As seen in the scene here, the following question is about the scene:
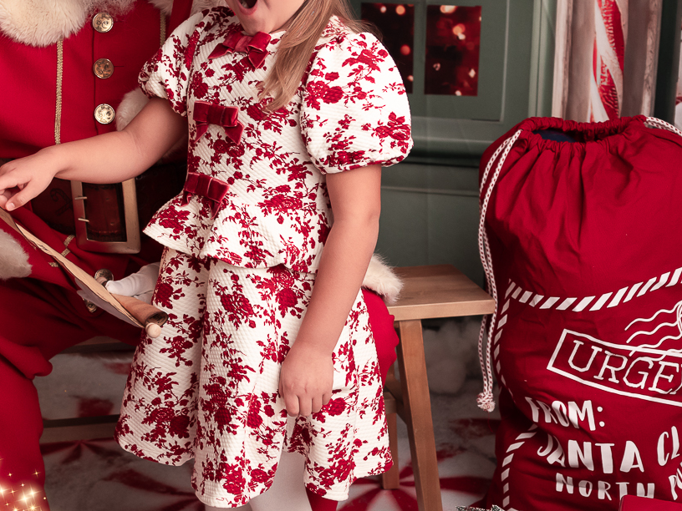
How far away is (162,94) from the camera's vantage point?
205 centimetres

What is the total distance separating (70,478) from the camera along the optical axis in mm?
2836

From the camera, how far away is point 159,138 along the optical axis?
213 centimetres

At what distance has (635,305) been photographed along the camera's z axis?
2.51 m

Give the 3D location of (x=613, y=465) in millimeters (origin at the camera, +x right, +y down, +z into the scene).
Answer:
(538, 421, 2561)

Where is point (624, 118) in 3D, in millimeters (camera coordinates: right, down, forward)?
(630, -313, 2833)

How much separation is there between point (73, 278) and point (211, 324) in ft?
1.40

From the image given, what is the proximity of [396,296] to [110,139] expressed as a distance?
678 millimetres

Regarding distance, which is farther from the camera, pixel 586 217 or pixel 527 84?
pixel 527 84

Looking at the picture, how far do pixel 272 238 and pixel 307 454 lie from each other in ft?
1.17

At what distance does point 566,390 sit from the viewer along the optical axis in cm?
254

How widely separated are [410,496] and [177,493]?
53cm

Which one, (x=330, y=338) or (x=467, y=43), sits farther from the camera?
(x=467, y=43)

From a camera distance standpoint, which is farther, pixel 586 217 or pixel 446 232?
pixel 446 232

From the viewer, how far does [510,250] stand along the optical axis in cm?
257

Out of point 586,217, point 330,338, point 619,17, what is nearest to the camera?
point 330,338

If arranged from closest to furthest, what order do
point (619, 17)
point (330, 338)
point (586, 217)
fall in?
1. point (330, 338)
2. point (586, 217)
3. point (619, 17)

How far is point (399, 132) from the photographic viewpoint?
188 centimetres

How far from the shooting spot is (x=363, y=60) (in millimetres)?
1883

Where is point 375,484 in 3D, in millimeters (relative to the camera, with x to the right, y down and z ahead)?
(75, 534, 2876)

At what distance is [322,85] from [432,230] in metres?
1.64

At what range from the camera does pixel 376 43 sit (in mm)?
1934

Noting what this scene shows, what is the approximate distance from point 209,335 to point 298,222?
0.23m
